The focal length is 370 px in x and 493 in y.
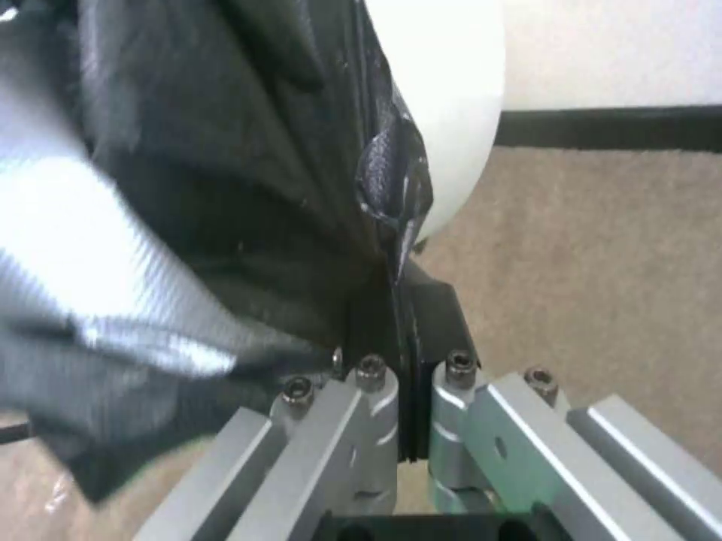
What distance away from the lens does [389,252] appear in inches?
5.26

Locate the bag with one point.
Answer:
(226, 188)
